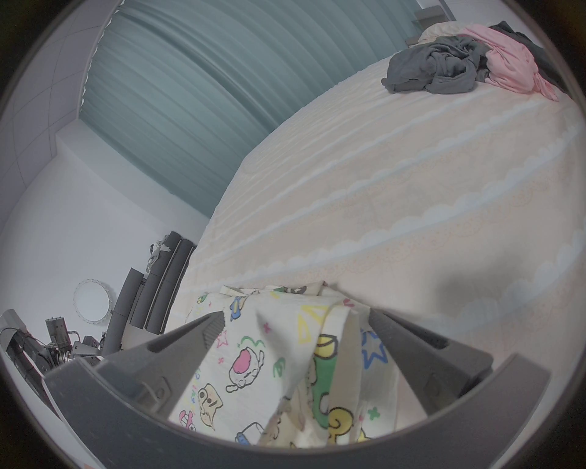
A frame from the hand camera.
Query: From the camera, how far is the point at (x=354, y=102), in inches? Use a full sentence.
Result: The picture puts the point at (x=354, y=102) at a depth of 13.1 in.
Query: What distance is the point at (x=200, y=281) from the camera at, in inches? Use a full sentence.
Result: In this image, the depth of the point at (x=200, y=281) is roughly 13.9 in.
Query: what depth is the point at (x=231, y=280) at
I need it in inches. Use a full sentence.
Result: Measured from the camera, the point at (x=231, y=280) is 9.8 in away.
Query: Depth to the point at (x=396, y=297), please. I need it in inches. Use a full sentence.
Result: From the viewpoint of this photo, the point at (x=396, y=297) is 3.6 in away.
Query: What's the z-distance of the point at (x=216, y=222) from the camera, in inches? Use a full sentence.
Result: The depth at the point at (x=216, y=222) is 21.6 in.
